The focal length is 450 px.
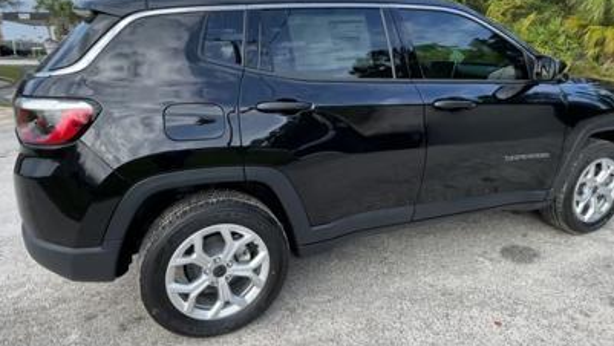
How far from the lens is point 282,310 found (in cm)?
260

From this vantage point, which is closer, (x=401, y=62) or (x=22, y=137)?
(x=22, y=137)

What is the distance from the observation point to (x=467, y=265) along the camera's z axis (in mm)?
2979

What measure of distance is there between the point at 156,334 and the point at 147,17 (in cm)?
164

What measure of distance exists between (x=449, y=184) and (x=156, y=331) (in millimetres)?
1896

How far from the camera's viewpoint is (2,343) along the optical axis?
2363mm

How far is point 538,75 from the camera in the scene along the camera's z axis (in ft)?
9.55

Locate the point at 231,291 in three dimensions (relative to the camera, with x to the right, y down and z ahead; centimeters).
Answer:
(-40, 63, 243)

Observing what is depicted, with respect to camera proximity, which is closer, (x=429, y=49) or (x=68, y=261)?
(x=68, y=261)

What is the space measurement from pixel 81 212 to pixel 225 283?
786mm

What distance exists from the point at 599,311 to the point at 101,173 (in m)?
2.71

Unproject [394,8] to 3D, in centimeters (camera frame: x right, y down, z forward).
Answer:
(52, -99, 261)

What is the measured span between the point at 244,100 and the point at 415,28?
1.19 meters

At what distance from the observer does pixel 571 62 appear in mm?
12192

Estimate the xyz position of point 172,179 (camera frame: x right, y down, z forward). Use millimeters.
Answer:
(-651, 28, 2151)

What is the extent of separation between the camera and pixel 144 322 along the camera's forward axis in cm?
251

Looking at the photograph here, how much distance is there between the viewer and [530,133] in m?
2.92

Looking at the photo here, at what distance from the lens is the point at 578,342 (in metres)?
2.29

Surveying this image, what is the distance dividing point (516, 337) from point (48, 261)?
2.39 meters

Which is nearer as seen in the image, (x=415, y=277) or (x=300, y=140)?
(x=300, y=140)

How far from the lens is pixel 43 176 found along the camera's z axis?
208 cm
